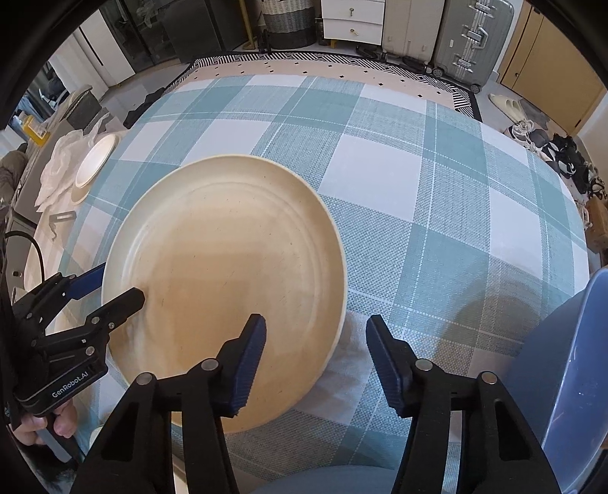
### The spot at (402, 73) is how far from the camera? A rough figure will do.
1011 millimetres.

### The spot at (401, 284) is how far from the camera? A rough figure will do.
168 millimetres.

### The spot at (349, 391) is how far from the camera? A rough figure will do.
147 millimetres.

